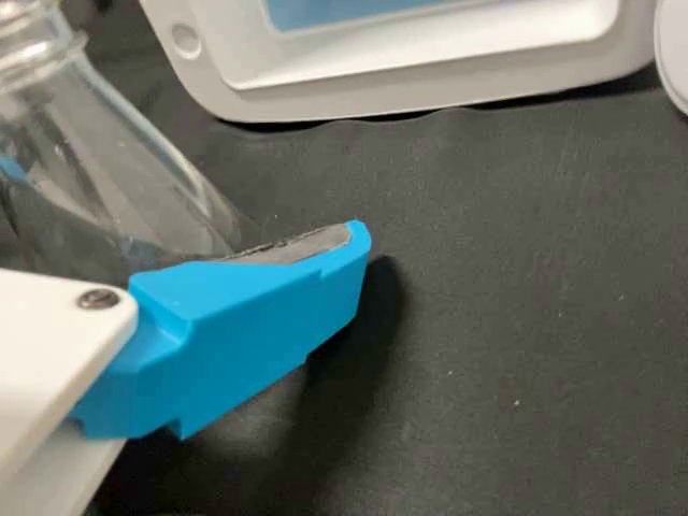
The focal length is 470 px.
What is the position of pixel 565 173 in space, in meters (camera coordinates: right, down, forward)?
(0.094, -0.035, 0.196)

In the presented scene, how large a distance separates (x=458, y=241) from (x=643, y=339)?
70 mm

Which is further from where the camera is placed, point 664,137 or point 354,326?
point 664,137

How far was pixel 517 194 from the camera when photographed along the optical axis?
19.5 cm

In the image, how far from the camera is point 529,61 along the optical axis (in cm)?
23.1

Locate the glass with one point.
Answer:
(118, 183)

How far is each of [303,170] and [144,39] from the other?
0.41 m

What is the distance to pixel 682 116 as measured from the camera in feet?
0.67

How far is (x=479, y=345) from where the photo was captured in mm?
149

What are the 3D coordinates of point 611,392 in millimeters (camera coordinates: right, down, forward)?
(74, 36, 128)

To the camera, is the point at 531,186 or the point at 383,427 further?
the point at 531,186

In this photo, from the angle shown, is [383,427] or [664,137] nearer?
[383,427]

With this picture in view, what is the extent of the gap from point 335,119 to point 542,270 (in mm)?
166

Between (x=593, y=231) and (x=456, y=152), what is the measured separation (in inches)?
3.12

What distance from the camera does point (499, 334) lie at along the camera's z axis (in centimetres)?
15.0

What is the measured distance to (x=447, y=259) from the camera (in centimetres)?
17.9

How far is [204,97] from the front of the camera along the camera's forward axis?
294 millimetres

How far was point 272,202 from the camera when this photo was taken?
0.778ft
